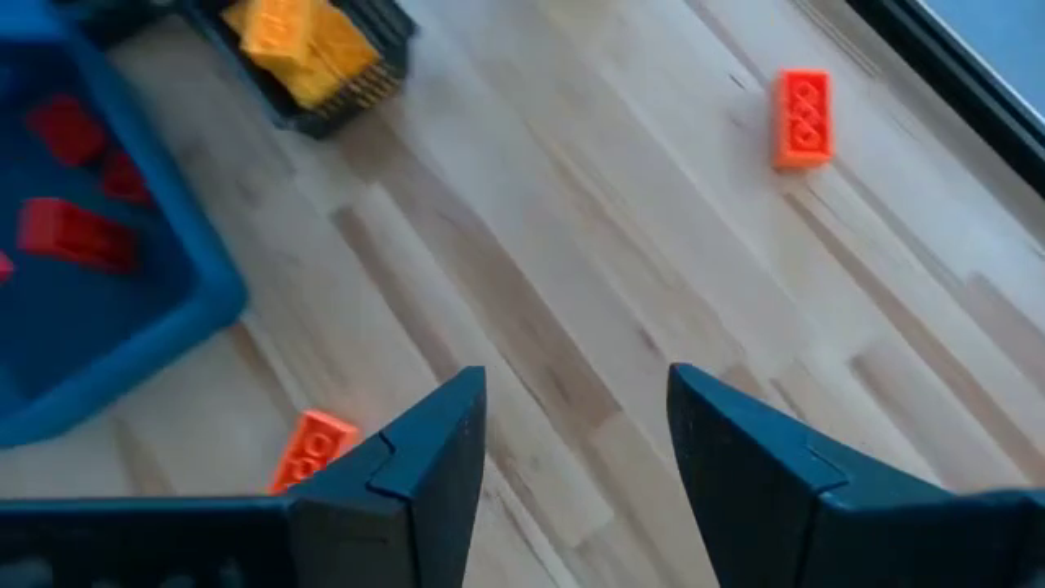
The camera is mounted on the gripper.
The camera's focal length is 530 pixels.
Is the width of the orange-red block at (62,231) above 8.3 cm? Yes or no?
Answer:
no
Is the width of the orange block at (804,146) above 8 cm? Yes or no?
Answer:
no
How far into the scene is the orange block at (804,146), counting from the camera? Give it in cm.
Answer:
Around 36 cm.
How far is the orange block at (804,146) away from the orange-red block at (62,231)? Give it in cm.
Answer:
It's about 47 cm.
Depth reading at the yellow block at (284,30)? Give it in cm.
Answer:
It's 36 cm away.
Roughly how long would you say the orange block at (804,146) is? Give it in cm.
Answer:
I'd guess 7 cm.
